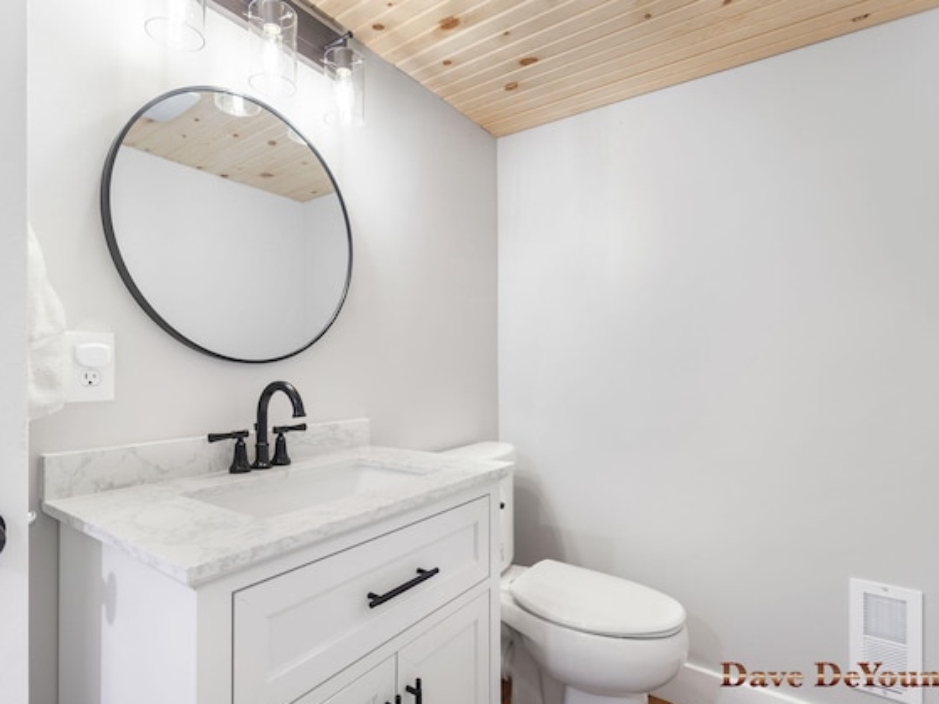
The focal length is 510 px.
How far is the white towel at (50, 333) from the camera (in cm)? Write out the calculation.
Edge pixels: (32, 227), (34, 418)
Actual size ≈ 31.4 cm
Apparent size = √((34 - 32)² + (418 - 227)²) = 191 px
Distance = focal length × actual size / apparent size = 510 × 31.4 / 191 = 83.8 cm
